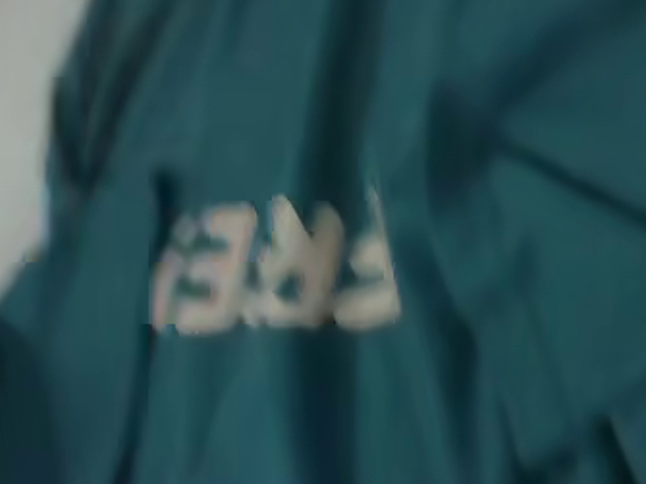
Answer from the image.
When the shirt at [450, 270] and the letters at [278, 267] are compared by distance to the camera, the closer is the shirt.
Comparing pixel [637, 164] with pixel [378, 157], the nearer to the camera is pixel [637, 164].
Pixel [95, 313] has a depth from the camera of 0.530 m.
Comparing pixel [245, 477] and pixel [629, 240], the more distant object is pixel [245, 477].
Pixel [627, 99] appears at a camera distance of 0.318 m.
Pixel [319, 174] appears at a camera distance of 0.428 m.
